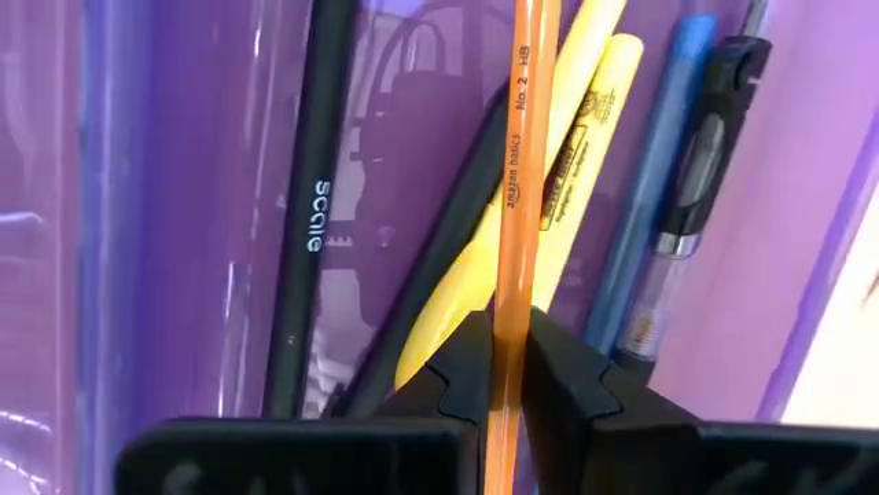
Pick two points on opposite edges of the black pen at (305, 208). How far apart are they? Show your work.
Real span ≈ 1.1 cm
Edges: (287, 206), (328, 211)
Span in pixels = √((328 − 287)² + (211 − 206)²) = 41 px
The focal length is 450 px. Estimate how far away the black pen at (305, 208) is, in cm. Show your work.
Distance = focal length × real span ÷ span in pixels = 450 × 1.1 ÷ 41 = 12.1 cm
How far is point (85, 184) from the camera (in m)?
0.113
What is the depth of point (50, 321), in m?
0.119
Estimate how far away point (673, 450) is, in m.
0.038
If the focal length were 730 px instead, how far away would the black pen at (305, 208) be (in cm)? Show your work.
Distance = focal length × real span ÷ span in pixels = 730 × 1.1 ÷ 41 = 19.6 cm
